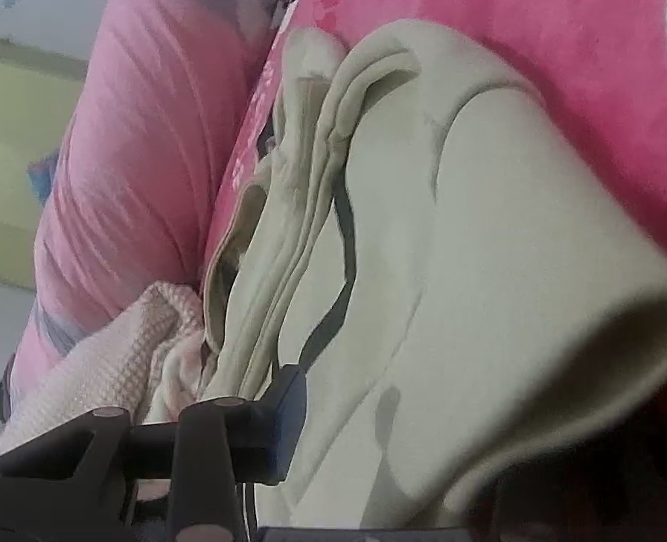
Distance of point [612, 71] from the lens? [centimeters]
11 cm
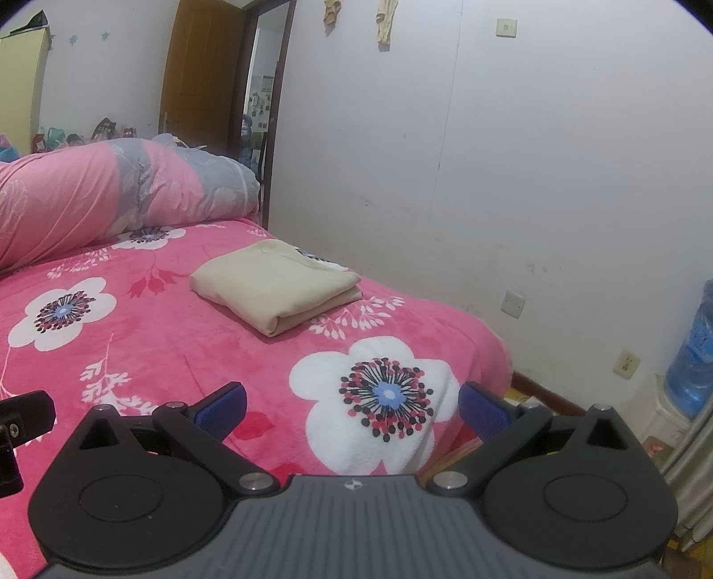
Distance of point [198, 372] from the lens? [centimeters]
39 cm
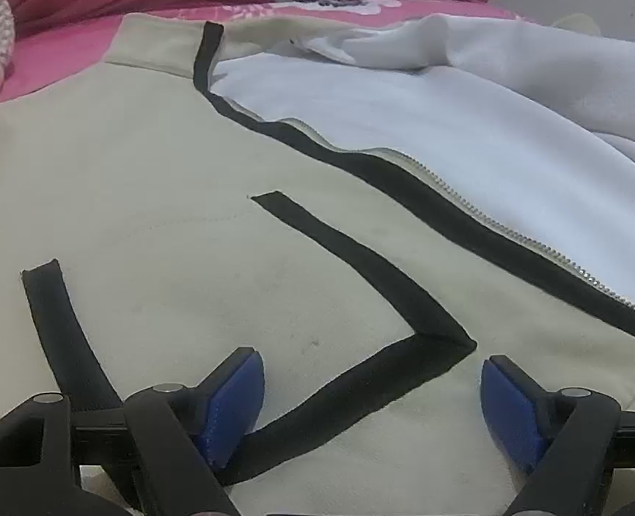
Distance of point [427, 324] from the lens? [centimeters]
18 cm
